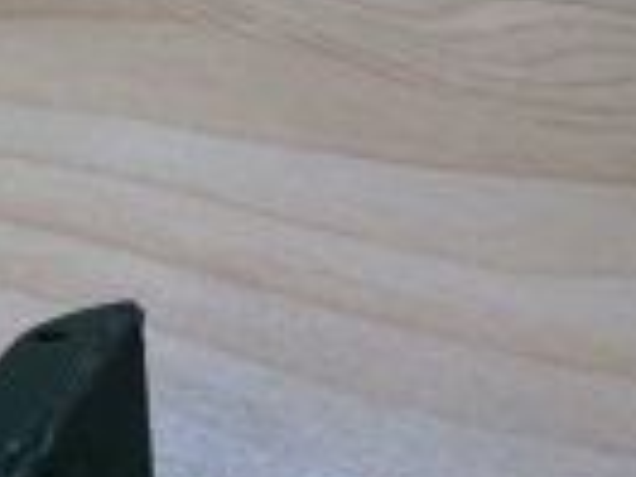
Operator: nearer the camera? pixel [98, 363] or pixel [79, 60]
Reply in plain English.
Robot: Between pixel [98, 363] and pixel [79, 60], the one that comes first in depth is pixel [98, 363].
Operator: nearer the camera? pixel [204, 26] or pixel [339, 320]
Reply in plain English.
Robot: Between pixel [204, 26] and pixel [339, 320], the one that comes first in depth is pixel [339, 320].
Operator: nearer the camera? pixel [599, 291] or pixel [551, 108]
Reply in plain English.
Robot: Between pixel [599, 291] and pixel [551, 108], the one that comes first in depth is pixel [599, 291].
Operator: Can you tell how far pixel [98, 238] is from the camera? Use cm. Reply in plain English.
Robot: Measured from the camera, pixel [98, 238] is 13.4 cm away.
